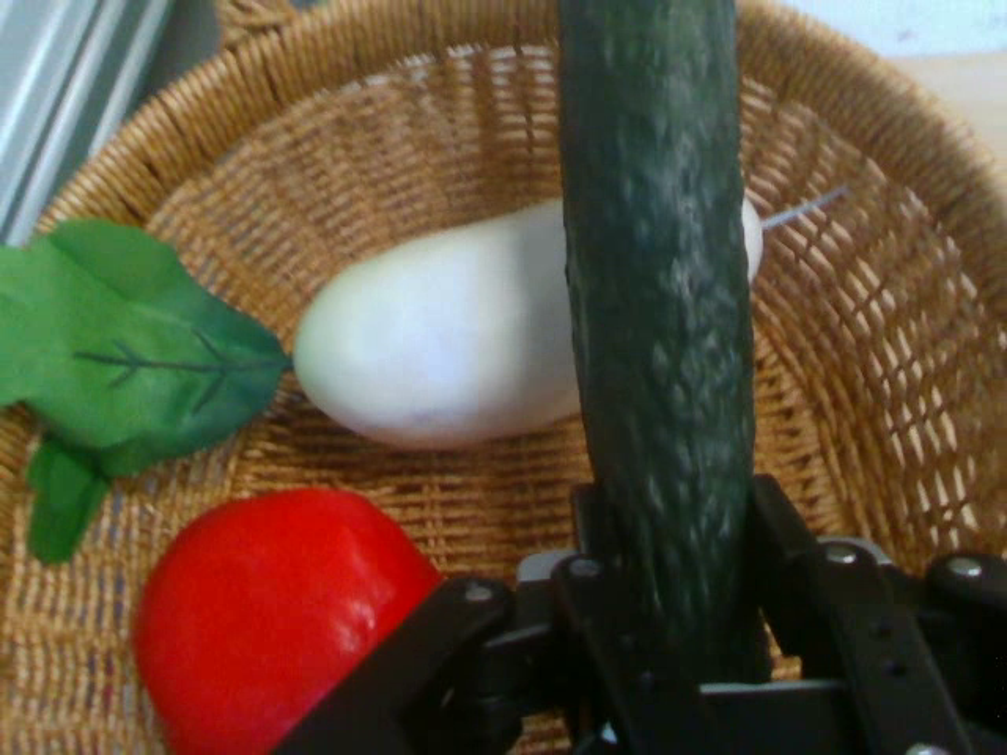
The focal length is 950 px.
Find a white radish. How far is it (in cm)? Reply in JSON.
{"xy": [441, 354], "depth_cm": 23.8}
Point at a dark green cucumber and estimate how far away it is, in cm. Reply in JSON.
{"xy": [652, 299], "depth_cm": 16.1}
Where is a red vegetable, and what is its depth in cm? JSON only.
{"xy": [266, 615], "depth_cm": 21.3}
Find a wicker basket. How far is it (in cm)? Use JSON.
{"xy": [881, 313], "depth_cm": 25.4}
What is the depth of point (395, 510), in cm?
27.7
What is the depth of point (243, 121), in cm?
25.5
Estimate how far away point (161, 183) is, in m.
0.248
